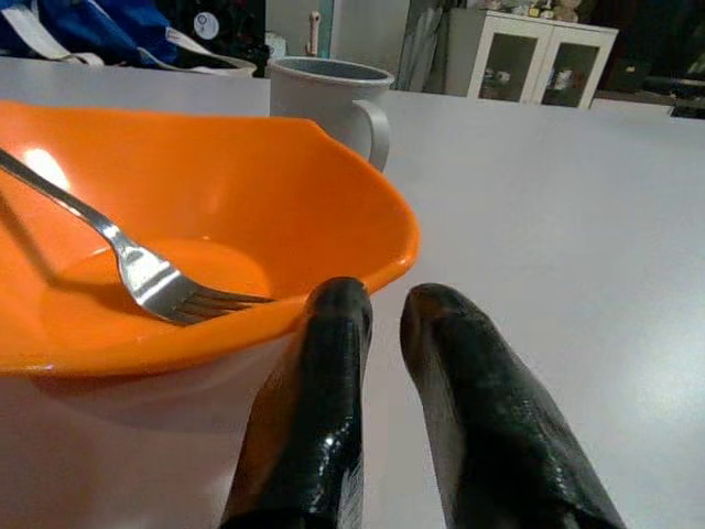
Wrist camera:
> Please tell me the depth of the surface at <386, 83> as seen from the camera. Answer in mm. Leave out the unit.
270
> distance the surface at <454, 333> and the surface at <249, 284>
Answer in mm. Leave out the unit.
139
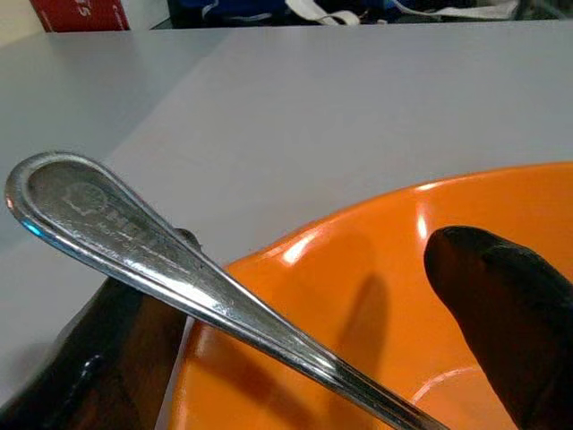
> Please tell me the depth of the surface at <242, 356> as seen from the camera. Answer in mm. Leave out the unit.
96
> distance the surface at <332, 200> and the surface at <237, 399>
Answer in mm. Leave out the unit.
135
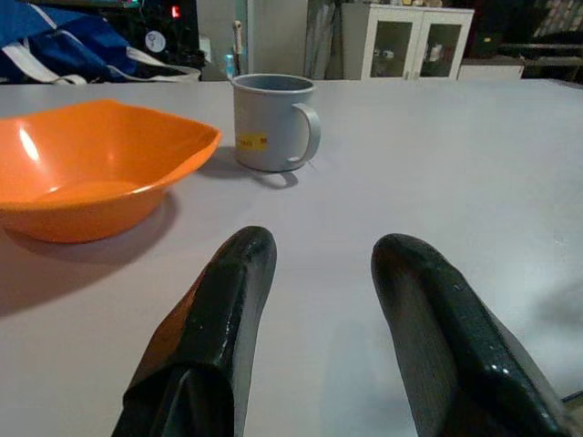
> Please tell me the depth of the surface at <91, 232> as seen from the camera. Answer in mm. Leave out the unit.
238
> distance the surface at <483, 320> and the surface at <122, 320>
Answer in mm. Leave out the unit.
184
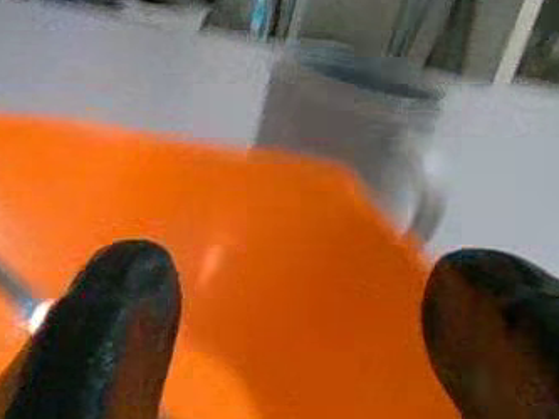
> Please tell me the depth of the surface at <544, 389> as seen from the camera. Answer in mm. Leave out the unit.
71
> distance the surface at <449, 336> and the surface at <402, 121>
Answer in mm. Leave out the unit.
180
